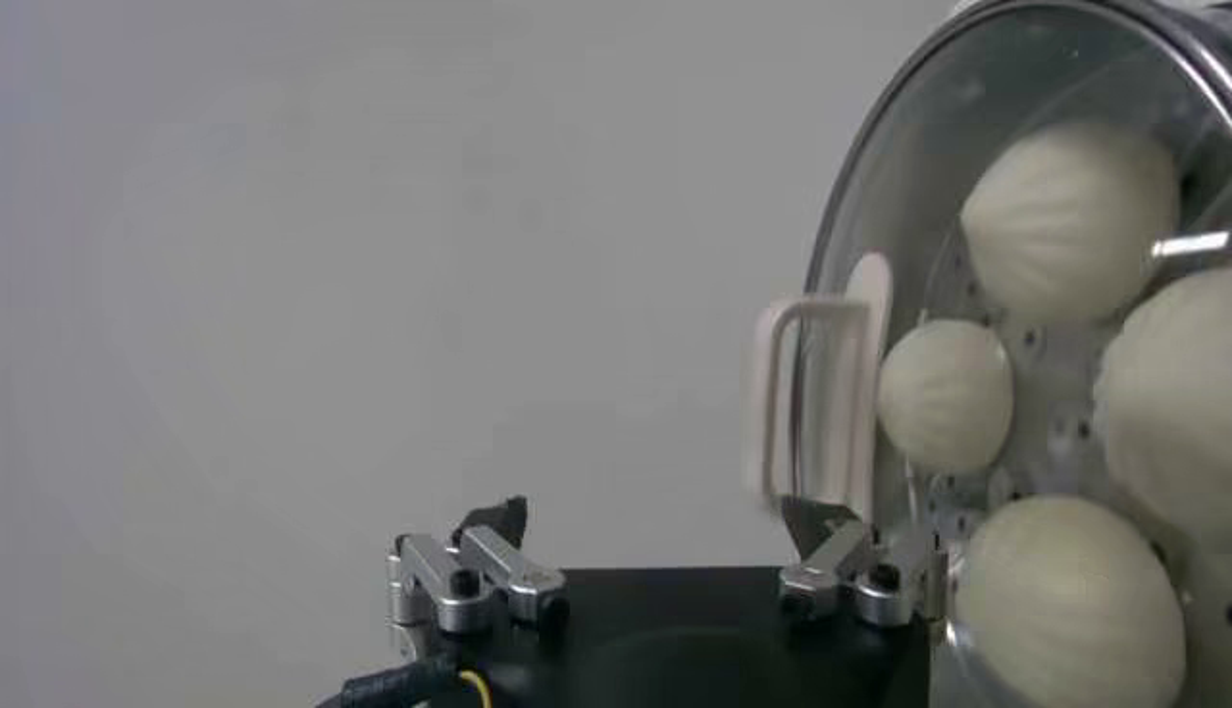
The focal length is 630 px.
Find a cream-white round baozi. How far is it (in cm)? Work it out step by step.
Pixel: (948, 374)
Edge pixels: (944, 320), (944, 470)
Span in pixels = 470 - 320 = 150 px
True span ≈ 7.5 cm
Distance from the camera = focal length * true span / span in pixels = 630 * 7.5 / 150 = 31.5 cm
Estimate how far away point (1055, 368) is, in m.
0.273
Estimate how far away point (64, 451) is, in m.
0.537
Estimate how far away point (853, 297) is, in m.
0.335
